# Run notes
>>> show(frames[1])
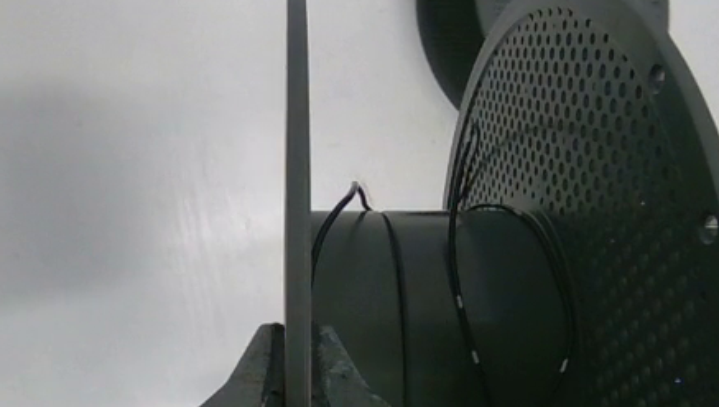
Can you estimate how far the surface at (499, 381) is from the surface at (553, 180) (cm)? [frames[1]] Approx. 5.2 centimetres.
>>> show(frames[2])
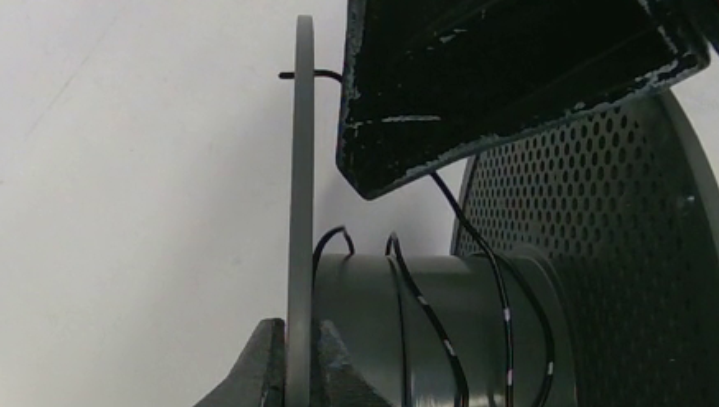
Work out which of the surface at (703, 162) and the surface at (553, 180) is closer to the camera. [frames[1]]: The surface at (703, 162).
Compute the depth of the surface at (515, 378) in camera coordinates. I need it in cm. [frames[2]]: Approx. 17.5 centimetres.
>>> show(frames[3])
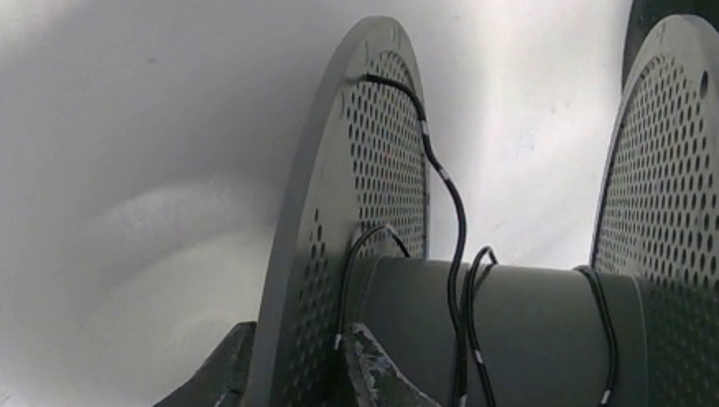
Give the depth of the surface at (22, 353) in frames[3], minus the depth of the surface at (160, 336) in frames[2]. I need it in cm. -15.9 centimetres.
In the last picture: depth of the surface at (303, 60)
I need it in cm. Approx. 20.8 centimetres.
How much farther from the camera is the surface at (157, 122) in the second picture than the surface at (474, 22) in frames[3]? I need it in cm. 9.8 centimetres.
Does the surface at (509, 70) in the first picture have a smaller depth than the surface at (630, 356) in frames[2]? Nope.
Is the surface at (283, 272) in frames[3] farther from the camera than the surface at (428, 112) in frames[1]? Nope.
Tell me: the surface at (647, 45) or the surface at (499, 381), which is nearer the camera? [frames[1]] The surface at (647, 45).
